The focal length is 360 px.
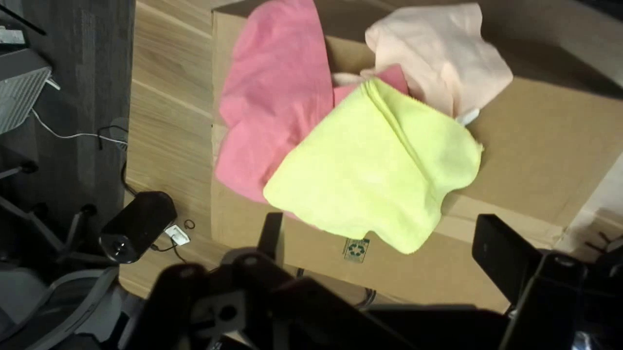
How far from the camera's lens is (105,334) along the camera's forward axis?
1504 mm

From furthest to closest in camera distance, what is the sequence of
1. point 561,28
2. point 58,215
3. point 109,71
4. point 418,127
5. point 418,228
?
1. point 58,215
2. point 109,71
3. point 561,28
4. point 418,228
5. point 418,127

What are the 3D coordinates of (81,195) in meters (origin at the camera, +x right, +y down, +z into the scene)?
(-1.451, 0.114, 2.241)

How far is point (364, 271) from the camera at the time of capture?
544mm

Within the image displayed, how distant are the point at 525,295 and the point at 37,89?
7.655 feet

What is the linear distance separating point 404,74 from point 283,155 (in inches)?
5.78

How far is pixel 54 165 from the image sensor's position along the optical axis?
215.6 cm

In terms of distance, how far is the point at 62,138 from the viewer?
2.027 m

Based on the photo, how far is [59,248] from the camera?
2.246 metres

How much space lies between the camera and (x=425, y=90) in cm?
34.6

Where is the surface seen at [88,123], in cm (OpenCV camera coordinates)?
(-120.8, -28.8, 192.2)

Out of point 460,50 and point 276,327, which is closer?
point 276,327

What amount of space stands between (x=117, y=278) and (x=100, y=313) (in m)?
0.172

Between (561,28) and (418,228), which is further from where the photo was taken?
(561,28)

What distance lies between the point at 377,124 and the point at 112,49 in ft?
5.705

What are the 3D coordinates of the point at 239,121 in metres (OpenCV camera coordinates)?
(-0.074, -0.056, 0.360)

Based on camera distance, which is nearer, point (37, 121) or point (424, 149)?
point (424, 149)

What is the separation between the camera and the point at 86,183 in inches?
85.59

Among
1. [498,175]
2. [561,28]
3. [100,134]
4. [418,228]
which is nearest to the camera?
[418,228]

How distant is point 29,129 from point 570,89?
254.6cm

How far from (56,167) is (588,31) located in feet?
8.394

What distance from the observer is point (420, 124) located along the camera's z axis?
1.119ft

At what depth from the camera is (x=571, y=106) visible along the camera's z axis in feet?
1.170
